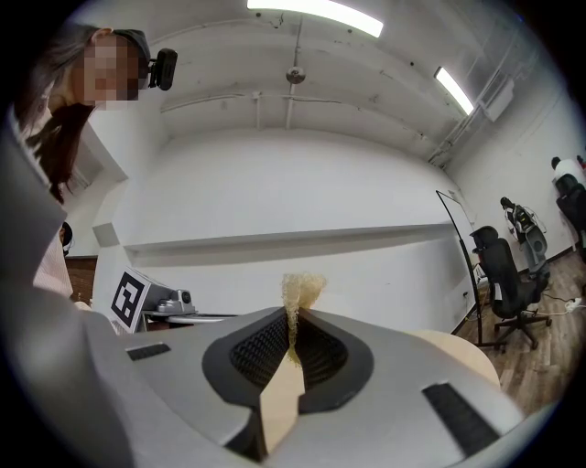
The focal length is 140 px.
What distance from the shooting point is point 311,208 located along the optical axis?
1.055 m

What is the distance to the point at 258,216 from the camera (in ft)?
3.180

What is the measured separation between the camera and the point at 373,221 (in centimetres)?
109.4

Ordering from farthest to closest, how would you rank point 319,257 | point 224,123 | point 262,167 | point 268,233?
point 224,123
point 262,167
point 319,257
point 268,233

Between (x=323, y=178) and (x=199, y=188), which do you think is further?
(x=323, y=178)

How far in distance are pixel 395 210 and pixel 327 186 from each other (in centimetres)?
73.7

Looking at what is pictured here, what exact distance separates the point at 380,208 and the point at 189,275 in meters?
1.702

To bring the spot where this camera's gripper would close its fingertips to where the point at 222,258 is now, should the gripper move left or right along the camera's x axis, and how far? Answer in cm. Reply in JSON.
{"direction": "left", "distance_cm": 52.9}

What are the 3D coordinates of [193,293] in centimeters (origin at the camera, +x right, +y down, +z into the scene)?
(-71.0, 40.0, 80.4)

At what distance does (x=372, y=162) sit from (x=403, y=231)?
95.4cm

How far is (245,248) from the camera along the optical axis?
3.277 feet

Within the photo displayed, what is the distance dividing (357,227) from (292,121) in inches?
62.97

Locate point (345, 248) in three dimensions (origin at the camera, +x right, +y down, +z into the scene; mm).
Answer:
(422, 93, 1108)

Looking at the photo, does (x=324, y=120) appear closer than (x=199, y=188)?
No

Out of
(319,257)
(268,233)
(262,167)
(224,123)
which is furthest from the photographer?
(224,123)

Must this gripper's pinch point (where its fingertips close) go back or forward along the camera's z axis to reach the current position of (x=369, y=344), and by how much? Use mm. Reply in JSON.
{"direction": "back", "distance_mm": 55}

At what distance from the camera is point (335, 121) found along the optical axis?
151.9cm

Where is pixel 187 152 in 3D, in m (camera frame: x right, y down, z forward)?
(-1.231, -0.973, 1.197)

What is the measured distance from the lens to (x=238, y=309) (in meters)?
0.811

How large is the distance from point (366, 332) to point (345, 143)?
2122 mm

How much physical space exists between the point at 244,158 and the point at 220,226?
771 mm

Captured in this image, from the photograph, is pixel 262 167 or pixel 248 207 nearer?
pixel 248 207

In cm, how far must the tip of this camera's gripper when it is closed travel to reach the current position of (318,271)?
93.2

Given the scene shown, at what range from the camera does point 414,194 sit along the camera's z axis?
54.98 inches

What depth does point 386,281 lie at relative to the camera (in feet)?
3.388

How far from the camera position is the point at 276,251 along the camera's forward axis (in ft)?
3.340

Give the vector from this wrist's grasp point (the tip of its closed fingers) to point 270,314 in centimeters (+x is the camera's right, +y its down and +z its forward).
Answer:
(-1.1, 0.4, -1.5)
